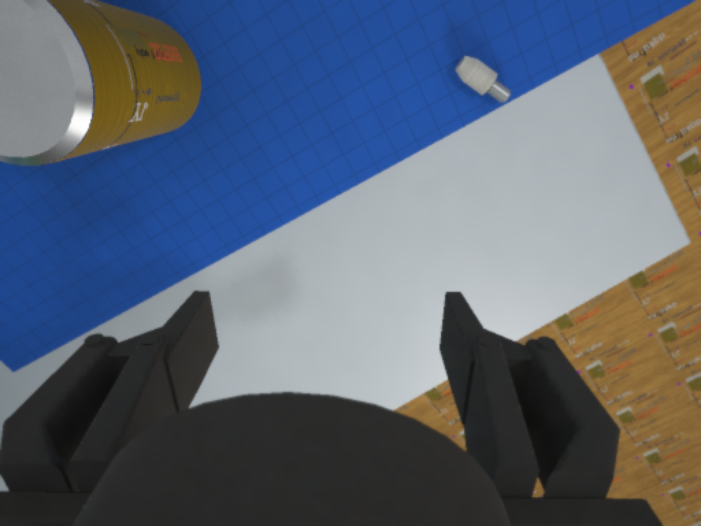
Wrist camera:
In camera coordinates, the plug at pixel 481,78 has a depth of 9.6 inches.
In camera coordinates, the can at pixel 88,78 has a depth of 5.9 inches.
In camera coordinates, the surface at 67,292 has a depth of 12.7 inches.
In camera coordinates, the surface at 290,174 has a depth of 11.1 inches.
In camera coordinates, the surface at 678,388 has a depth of 52.5 inches.
